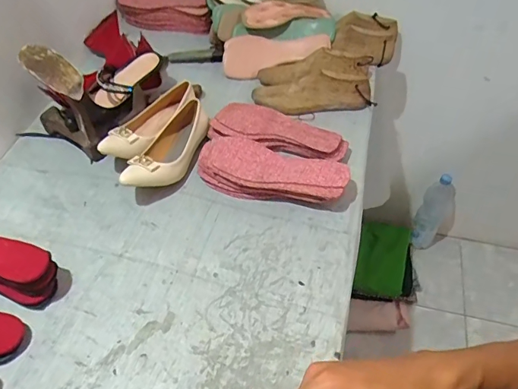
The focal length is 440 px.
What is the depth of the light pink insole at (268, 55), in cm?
98.7
